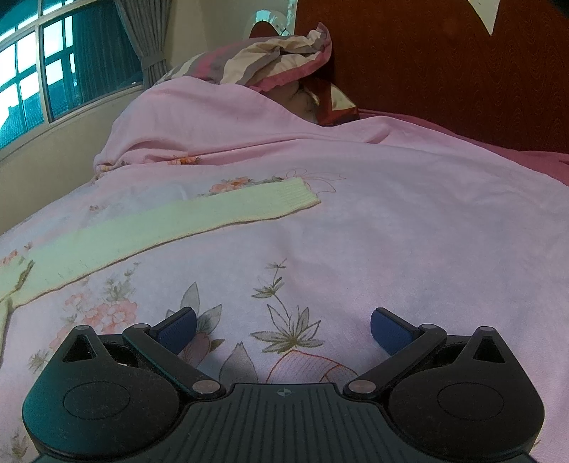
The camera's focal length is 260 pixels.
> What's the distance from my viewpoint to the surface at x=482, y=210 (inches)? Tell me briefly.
That's 7.8 inches.
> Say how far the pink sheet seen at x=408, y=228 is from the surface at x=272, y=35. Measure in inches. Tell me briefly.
About 38.8 inches.
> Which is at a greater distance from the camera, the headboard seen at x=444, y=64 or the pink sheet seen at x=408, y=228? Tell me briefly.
The headboard is the farther one.
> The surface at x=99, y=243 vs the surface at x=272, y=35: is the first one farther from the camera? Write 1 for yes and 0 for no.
0
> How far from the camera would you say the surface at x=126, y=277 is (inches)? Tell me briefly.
Maybe 7.9 inches.
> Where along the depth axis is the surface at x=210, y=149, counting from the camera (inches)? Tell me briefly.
The camera is 18.1 inches from the surface at x=210, y=149.
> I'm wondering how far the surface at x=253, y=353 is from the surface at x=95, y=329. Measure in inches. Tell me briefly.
Roughly 4.8 inches.
